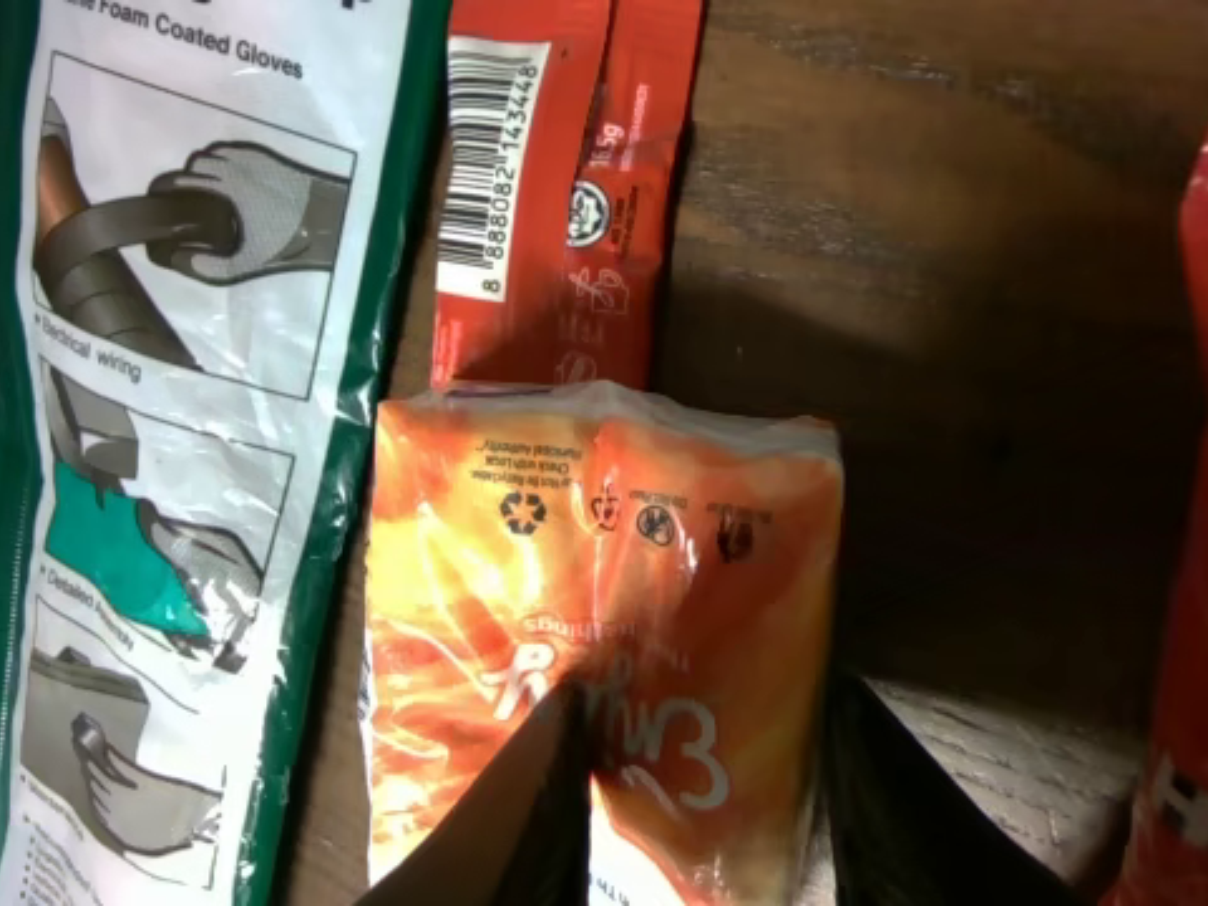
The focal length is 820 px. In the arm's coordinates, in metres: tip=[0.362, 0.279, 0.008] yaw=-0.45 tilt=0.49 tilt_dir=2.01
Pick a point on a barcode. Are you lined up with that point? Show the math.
Barcode: pixel (497, 71)
Where the gripper would land: (685, 748)
Offset right in the picture ≈ -0.030 m
Offset up in the picture ≈ 0.081 m
Picture right, in the arm's axes = (cos(yaw), sin(yaw)) = (cos(-0.45), sin(-0.45)) = (0.900, -0.435)
Picture up, in the arm's axes = (-sin(yaw), cos(yaw)) = (0.435, 0.900)
Move = offset right × picture right + offset up × picture up = -0.030 × (0.900, -0.435) + 0.081 × (0.435, 0.900) = (0.008, 0.086) m
Target = tip + move = (0.362, 0.279) + (0.008, 0.086) = (0.370, 0.365) m
Length of the move = √(0.008² + 0.086²) = 0.086 m
Lined up (within 0.02 m)? 0.086 ≥ 0.02, so no
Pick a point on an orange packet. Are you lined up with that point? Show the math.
Orange packet: pixel (607, 524)
Where the gripper would land: (685, 748)
Offset right in the picture ≈ -0.005 m
Offset up in the picture ≈ 0.028 m
Picture right, in the arm's axes = (cos(yaw), sin(yaw)) = (cos(-0.45), sin(-0.45)) = (0.900, -0.435)
Picture up, in the arm's axes = (-sin(yaw), cos(yaw)) = (0.435, 0.900)
Move = offset right × picture right + offset up × picture up = -0.005 × (0.900, -0.435) + 0.028 × (0.435, 0.900) = (0.008, 0.027) m
Target = tip + move = (0.362, 0.279) + (0.008, 0.027) = (0.370, 0.306) m
Length of the move = √(0.008² + 0.027²) = 0.028 m
Lined up (within 0.02 m)? 0.028 ≥ 0.02, so no
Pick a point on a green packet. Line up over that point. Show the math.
Green packet: pixel (159, 149)
Where the gripper would land: (685, 748)
Offset right in the picture ≈ -0.084 m
Offset up in the picture ≈ 0.074 m
Picture right, in the arm's axes = (cos(yaw), sin(yaw)) = (cos(-0.45), sin(-0.45)) = (0.900, -0.435)
Picture up, in the arm's axes = (-sin(yaw), cos(yaw)) = (0.435, 0.900)
Move = offset right × picture right + offset up × picture up = -0.084 × (0.900, -0.435) + 0.074 × (0.435, 0.900) = (-0.043, 0.103) m
Target = tip + move = (0.362, 0.279) + (-0.043, 0.103) = (0.319, 0.382) m
Length of the move = √((-0.043)² + 0.103²) = 0.112 m
Lined up to begin with (within 0.02 m)? 0.112 ≥ 0.02, so no
